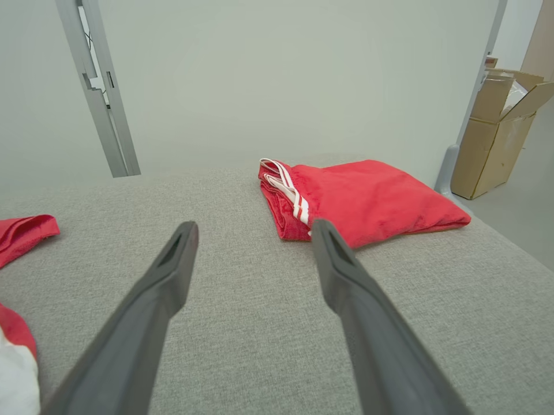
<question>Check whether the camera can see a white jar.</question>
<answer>No</answer>
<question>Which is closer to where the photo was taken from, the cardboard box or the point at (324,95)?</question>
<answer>point at (324,95)</answer>
